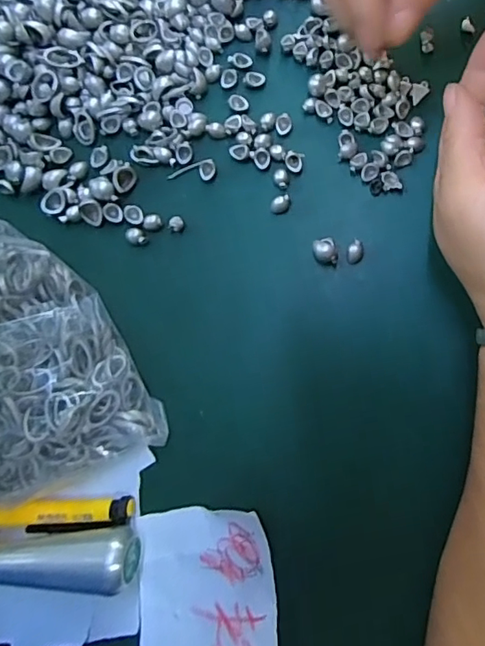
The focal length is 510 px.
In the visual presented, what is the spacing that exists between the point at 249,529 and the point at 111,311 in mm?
110

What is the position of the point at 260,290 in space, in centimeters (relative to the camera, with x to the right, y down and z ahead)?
(1.1, -1.8, 24.4)

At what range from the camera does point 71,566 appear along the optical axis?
0.226 m

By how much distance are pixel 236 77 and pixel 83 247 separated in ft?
0.361

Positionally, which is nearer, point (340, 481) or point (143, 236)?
point (340, 481)

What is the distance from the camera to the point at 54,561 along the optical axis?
22.8cm

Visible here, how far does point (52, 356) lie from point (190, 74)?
14.5cm

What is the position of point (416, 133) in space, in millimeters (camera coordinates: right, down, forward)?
(86, -95, 227)

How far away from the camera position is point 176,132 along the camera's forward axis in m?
0.250

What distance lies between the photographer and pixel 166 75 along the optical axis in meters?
0.253

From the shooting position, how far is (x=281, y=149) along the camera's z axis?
24.1 centimetres

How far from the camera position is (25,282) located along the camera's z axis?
24.7cm

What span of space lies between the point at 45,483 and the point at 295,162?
16.9 cm

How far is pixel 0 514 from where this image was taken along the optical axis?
0.786 feet

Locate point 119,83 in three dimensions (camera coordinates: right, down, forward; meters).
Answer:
(-0.059, -0.123, 0.259)

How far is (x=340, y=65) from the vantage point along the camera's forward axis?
0.238 m

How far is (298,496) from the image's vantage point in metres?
0.225

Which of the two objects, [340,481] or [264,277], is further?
[264,277]

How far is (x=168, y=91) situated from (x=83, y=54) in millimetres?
47
